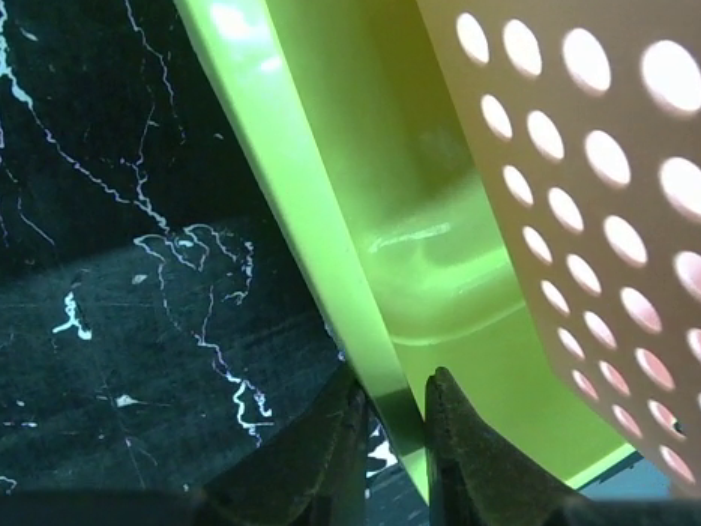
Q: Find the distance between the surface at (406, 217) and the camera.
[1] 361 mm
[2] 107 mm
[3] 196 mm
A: [3]
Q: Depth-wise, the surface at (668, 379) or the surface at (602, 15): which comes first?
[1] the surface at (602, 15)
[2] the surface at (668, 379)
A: [1]
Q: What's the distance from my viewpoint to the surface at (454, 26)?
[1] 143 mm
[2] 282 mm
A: [1]
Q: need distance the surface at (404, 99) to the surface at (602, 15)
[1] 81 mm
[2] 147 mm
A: [1]
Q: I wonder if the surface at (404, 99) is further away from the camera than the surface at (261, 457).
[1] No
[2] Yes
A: [2]
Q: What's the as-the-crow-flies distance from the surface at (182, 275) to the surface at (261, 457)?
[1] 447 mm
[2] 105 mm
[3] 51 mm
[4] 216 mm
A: [2]
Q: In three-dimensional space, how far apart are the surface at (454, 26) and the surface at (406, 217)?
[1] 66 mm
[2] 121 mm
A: [1]
